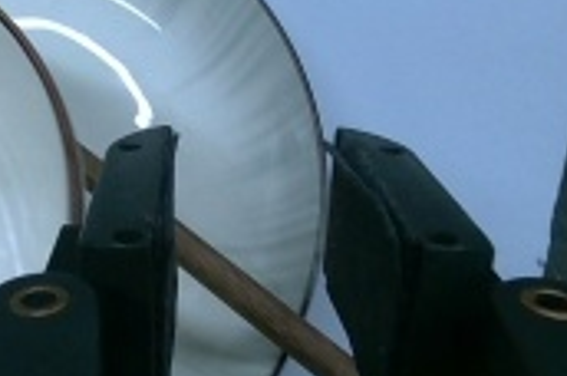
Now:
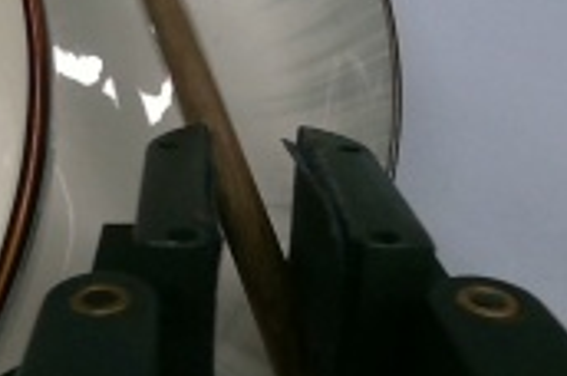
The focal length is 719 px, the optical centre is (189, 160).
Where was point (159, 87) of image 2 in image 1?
hidden
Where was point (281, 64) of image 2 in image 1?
[238, 142]
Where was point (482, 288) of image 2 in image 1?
on the gripper
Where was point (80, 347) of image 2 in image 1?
on the gripper
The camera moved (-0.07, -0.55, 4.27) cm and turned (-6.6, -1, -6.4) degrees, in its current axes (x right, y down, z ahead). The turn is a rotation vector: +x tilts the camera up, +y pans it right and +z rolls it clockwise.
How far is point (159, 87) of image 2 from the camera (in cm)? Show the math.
In image 1: hidden, so can't triangulate
Depth ≈ 14.4 cm
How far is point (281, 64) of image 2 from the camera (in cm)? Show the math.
In image 1: (238, 142)
Lens distortion: small
With the camera's turn undone = (238, 142) rotated by (6.6, 1, 6.4) degrees = (257, 65)
Disparity in x = 257 - 281 = -24 px
Pixels from centre = 257 - 189 = 68 px
Depth = (focal length * move right - pixels from centre * move ahead) / disparity = (719 * (-0.07) - 68 * 4.27) / (-24) = (-50.33 - 290.36) / (-24) = -340.69 / (-24) = 14.2 cm
